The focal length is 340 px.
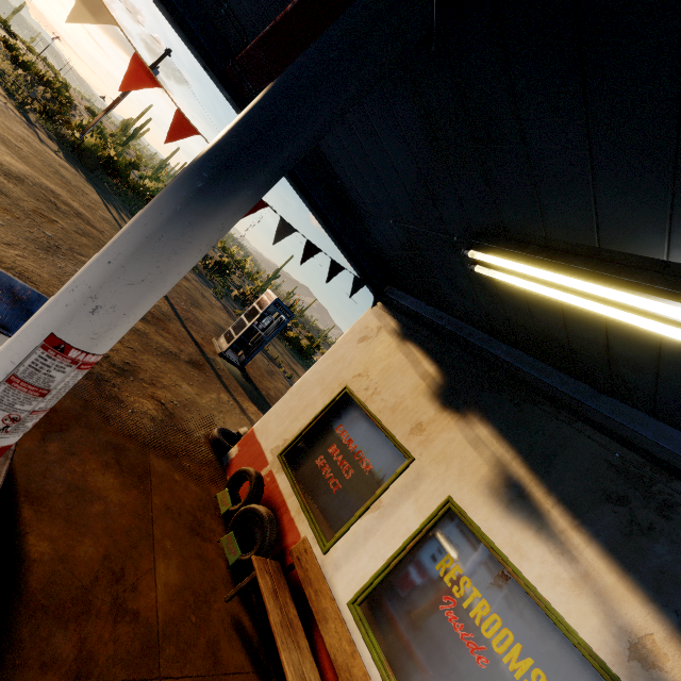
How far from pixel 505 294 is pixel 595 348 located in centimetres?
84

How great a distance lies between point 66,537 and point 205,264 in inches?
977

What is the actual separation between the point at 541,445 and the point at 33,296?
14.4 ft

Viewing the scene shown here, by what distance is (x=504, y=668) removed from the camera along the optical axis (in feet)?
9.06

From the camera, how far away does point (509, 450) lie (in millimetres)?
3615

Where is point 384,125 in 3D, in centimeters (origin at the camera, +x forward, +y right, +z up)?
(263, 34, 166)

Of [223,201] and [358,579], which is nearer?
[223,201]

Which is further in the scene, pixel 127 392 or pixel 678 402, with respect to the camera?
pixel 127 392

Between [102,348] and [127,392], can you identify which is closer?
[102,348]

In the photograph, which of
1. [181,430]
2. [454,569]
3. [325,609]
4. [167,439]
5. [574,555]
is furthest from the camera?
[181,430]

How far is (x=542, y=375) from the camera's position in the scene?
367cm

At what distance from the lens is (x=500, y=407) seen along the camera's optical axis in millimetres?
3926

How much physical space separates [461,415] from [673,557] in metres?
2.01

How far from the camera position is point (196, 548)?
4.02 m

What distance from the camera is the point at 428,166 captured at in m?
2.62

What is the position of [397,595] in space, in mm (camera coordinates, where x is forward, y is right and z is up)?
(3471, 580, -2598)

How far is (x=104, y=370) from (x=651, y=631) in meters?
6.88

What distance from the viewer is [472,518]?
11.3 feet

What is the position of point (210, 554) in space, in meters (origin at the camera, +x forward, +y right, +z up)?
(4.08, -1.56, -2.57)

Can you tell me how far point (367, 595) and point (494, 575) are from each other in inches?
52.0

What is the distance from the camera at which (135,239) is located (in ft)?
4.22

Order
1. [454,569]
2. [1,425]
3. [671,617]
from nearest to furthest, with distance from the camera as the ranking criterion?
[1,425]
[671,617]
[454,569]

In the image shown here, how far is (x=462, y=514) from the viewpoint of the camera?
3.49m
